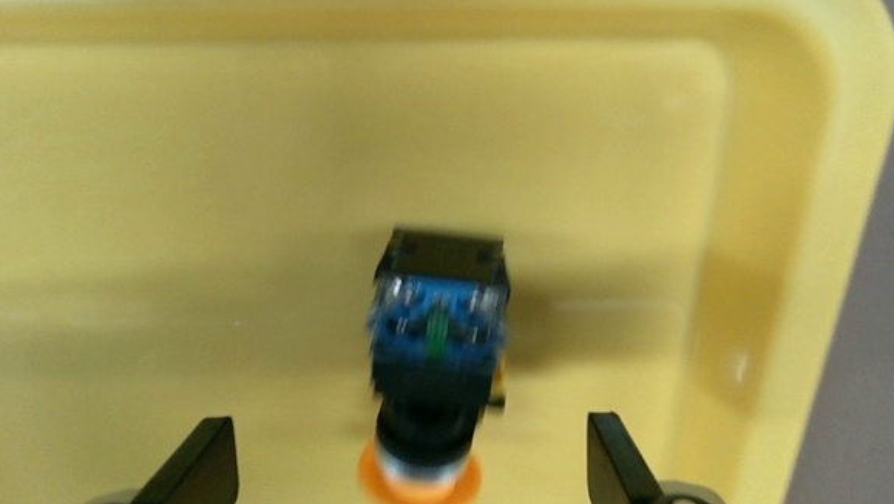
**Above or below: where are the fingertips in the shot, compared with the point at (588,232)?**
below

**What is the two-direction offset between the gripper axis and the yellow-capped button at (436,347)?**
7mm right, 25mm up

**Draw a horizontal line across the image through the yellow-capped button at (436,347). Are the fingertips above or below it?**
below

